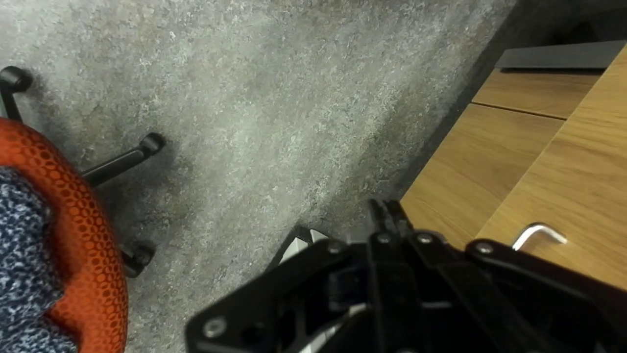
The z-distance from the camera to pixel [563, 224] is 271 millimeters.
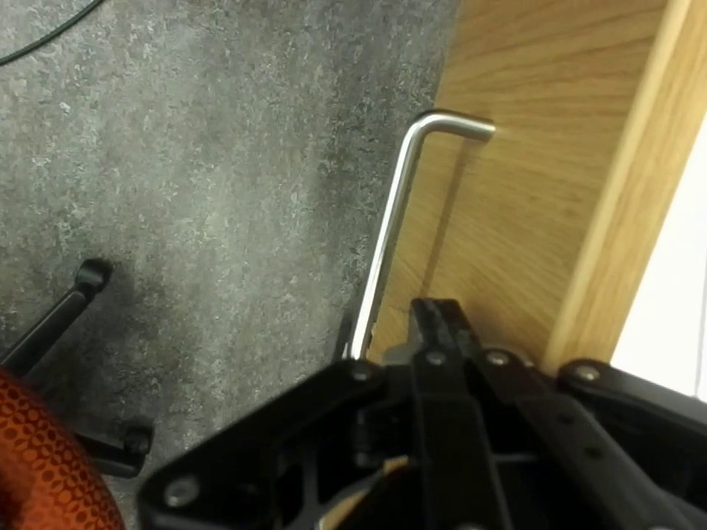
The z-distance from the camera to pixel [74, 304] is 887 millimeters.
